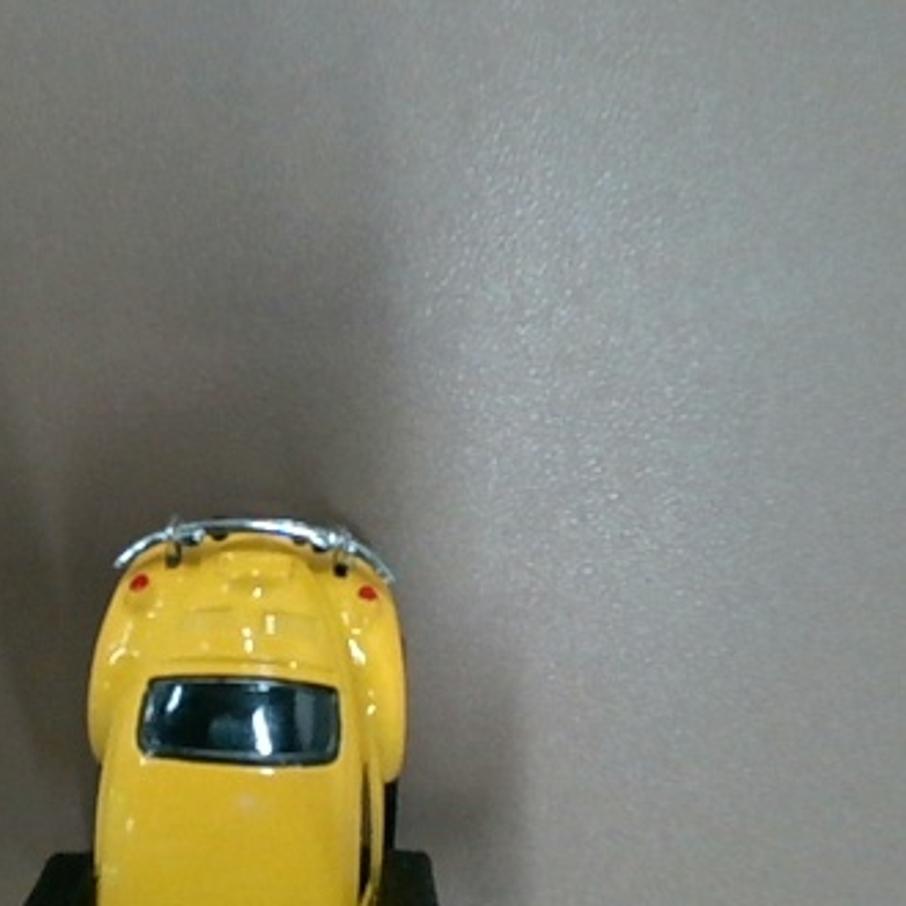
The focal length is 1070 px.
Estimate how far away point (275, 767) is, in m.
0.137
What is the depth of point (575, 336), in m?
0.158
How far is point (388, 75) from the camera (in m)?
0.153
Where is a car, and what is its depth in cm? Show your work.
Position in the image: (248, 660)
Edges: (97, 835), (385, 841)
Size in the image = sqrt((385 - 97)^2 + (841 - 835)^2) = 288 px
Physical size ≈ 3.8 cm
Depth = focal length * physical size / size in the image = 1070 * 3.8 / 288 = 14.1 cm
